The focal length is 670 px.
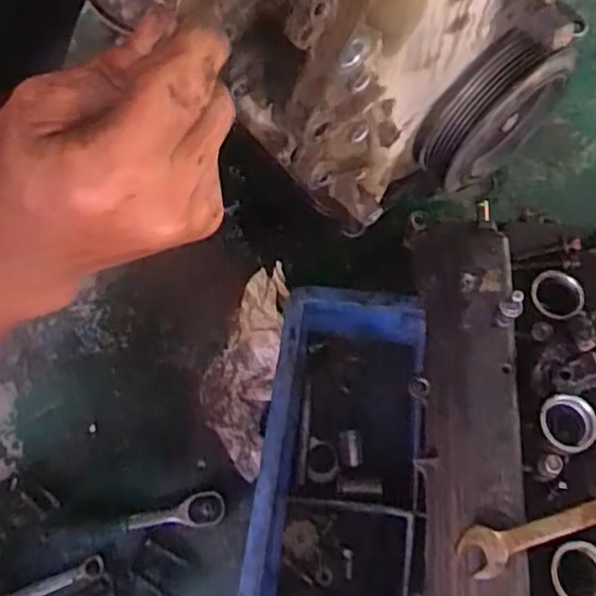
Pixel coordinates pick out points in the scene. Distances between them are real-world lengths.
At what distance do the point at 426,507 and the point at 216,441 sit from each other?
7.51 inches

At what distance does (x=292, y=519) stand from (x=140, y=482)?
132 mm

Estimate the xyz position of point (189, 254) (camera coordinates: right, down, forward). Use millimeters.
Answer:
(-107, -49, 671)

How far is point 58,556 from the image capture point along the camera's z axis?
584 millimetres

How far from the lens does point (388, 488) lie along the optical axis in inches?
21.43

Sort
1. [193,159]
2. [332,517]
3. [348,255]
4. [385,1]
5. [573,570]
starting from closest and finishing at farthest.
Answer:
[193,159] → [385,1] → [573,570] → [332,517] → [348,255]

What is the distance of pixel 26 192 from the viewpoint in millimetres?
220

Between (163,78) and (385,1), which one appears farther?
(385,1)

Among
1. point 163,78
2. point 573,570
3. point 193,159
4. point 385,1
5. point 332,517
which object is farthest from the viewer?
point 332,517

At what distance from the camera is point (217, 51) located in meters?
0.214

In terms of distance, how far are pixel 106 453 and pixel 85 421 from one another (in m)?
0.036

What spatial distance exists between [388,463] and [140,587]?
0.729 feet

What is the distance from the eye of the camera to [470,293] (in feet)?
1.514

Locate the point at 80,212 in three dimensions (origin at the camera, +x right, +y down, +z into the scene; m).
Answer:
(-0.070, -0.029, 0.217)

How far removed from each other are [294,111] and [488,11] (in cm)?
14.8

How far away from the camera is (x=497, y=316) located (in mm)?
451

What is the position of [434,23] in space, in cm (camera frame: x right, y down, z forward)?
(7.7, -15.4, 35.2)

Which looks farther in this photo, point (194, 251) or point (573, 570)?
point (194, 251)

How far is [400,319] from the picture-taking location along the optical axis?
0.565 meters

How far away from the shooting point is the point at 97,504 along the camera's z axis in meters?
0.594

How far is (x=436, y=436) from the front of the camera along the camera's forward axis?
0.478 m

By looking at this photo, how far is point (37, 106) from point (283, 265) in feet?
1.475

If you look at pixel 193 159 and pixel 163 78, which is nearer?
pixel 163 78
